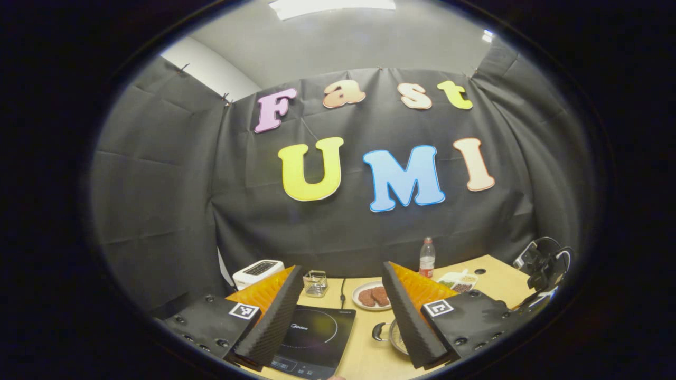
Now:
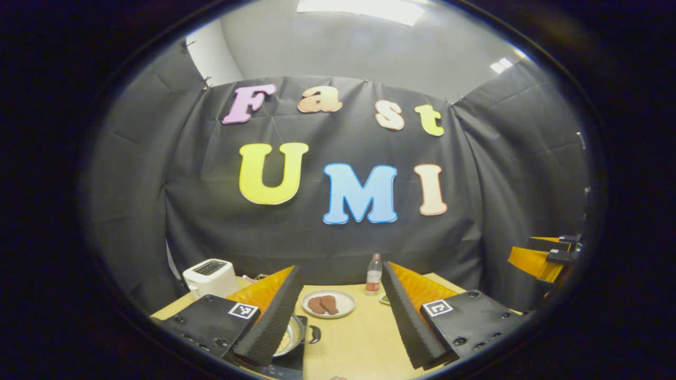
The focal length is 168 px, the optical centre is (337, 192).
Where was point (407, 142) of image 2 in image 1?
[440, 119]
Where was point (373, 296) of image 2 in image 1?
hidden
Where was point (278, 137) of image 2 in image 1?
[312, 135]
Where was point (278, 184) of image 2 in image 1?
[320, 179]
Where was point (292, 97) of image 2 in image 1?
[315, 97]
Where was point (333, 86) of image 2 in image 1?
[351, 79]
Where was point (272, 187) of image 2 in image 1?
[315, 183]
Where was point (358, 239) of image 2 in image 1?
[408, 224]
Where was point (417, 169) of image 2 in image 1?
[456, 144]
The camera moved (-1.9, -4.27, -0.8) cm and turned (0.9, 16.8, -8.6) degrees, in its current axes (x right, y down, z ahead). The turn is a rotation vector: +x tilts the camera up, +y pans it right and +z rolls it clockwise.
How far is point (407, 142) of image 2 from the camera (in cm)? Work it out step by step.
In image 1: (440, 119)
Lens distortion: too large to triangulate
Estimated depth ≈ 91.0 cm
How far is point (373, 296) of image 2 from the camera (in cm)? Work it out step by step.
In image 1: hidden, so can't triangulate
Estimated depth ≈ 59.5 cm
